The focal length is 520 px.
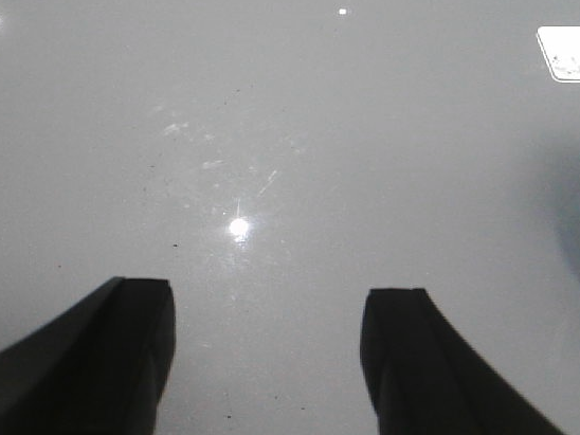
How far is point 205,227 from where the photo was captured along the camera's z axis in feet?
1.14

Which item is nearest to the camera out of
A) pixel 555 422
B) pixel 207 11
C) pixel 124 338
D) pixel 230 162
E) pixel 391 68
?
pixel 124 338

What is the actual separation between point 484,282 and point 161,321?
0.27m

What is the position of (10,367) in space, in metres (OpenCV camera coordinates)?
(-0.042, 0.022, 0.077)

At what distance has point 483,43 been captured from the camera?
17.72 inches

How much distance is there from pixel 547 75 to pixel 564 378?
250 mm

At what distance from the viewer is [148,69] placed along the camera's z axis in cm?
42.7

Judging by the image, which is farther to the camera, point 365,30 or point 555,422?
point 365,30

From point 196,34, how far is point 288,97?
0.11 meters

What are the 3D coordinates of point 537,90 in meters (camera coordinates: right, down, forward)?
(0.198, -0.102, 0.422)

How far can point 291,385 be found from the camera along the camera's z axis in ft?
0.97

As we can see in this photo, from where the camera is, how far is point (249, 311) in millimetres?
317

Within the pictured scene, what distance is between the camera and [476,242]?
34.6 centimetres

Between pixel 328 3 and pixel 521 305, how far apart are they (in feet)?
1.02

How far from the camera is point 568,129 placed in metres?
0.40

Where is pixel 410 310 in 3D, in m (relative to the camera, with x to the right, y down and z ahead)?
(0.023, 0.018, 0.101)

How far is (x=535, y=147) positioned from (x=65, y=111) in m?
0.36

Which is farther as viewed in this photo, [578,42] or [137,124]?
[578,42]

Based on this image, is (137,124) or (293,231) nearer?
(293,231)

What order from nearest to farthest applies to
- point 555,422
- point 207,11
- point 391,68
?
1. point 555,422
2. point 391,68
3. point 207,11

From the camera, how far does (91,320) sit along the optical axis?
93mm

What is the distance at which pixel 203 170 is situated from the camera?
373mm

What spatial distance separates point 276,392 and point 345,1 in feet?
1.17
